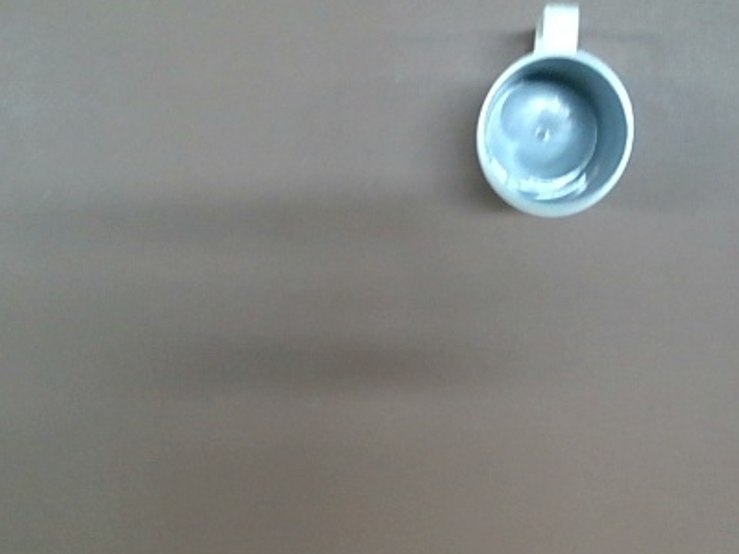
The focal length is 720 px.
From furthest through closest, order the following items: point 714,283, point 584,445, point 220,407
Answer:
point 220,407 > point 584,445 > point 714,283

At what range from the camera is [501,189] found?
1.385 feet

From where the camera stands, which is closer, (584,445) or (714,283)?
(714,283)

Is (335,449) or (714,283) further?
(335,449)

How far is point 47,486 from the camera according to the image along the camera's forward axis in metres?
0.581

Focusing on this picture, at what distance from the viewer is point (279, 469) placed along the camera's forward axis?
1.792 feet

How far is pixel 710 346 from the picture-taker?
476 millimetres

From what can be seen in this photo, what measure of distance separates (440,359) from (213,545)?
0.785ft

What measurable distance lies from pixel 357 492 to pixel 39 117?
0.345m

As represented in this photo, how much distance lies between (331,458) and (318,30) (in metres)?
0.301

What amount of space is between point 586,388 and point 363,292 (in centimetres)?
17.4

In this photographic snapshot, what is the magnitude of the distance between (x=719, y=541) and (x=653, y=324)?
0.183m

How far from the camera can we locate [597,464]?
50.6 centimetres

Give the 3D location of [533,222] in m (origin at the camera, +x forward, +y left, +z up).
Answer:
(0.482, -0.111, 0.037)

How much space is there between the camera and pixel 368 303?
511mm

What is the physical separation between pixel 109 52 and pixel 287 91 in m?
0.120

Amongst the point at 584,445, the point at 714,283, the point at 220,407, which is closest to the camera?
the point at 714,283

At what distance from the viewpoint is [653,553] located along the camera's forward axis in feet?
1.677

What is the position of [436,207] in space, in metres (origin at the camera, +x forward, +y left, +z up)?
(0.490, -0.047, 0.047)

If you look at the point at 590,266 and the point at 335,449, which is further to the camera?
the point at 335,449

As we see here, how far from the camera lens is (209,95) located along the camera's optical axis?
50.1cm

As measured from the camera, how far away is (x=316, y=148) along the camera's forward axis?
0.496 meters

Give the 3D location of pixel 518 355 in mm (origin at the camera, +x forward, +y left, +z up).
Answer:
(500, -106, -56)
